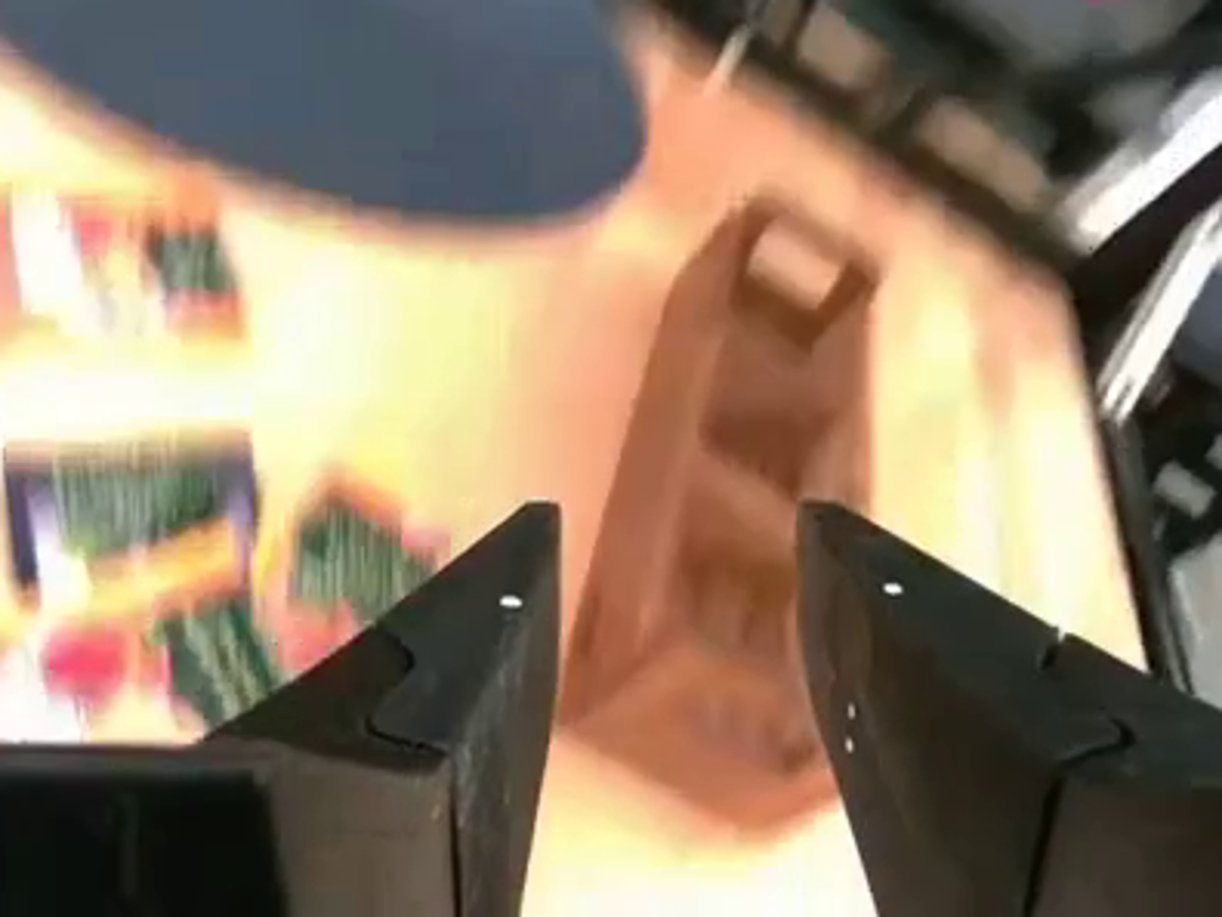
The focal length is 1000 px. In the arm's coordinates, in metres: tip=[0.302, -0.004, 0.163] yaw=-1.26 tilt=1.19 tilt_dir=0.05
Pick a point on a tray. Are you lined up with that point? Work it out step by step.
Tray: pixel (720, 532)
Spot straight below the gripper: below the picture
Error right in the picture ≈ 0.141 m
Error up in the picture ≈ 0.135 m
Picture right, in the arm's axes = (cos(yaw), sin(yaw)) = (cos(-1.26), sin(-1.26)) = (0.306, -0.952)
Picture up, in the arm's axes = (-sin(yaw), cos(yaw)) = (0.952, 0.306)
Move = error right × picture right + error up × picture up = 0.141 × (0.306, -0.952) + 0.135 × (0.952, 0.306) = (0.172, -0.093) m
Target = tip + move = (0.302, -0.004) + (0.172, -0.093) = (0.474, -0.097) m
Distance to move = √(0.172² + (-0.093)²) = 0.196 m
Lined up (within 0.02 m)? 0.196 ≥ 0.02, so no
